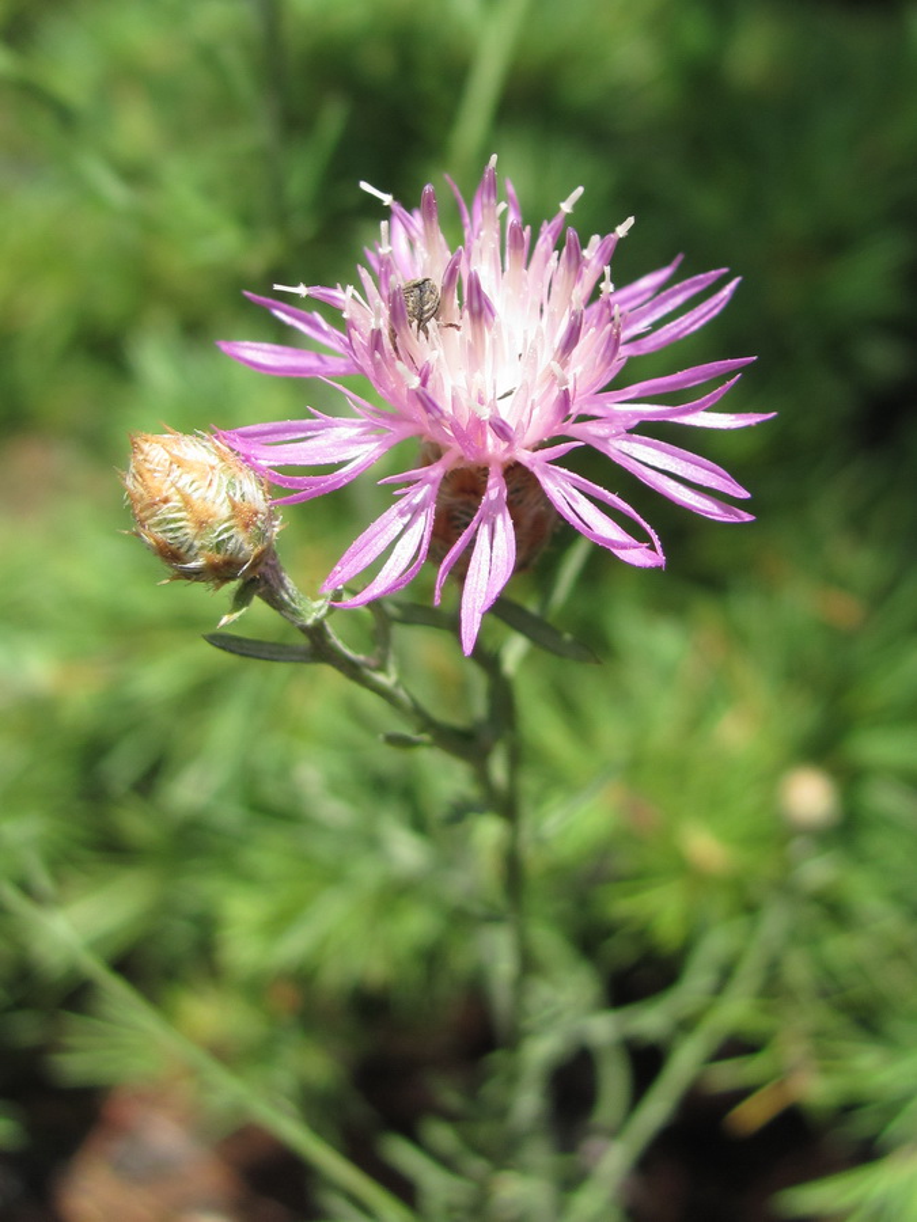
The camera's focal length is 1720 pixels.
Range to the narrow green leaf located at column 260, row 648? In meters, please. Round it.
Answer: Looks like 0.11 m.
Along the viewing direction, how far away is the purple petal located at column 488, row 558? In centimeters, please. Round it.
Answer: The depth is 11 cm.
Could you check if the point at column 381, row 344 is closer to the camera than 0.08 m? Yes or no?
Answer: no
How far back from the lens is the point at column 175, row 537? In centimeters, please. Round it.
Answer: Estimated at 10 cm.
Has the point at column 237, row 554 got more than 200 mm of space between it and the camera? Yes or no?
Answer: no
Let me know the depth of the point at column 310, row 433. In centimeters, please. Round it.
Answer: Somewhere near 11 cm.
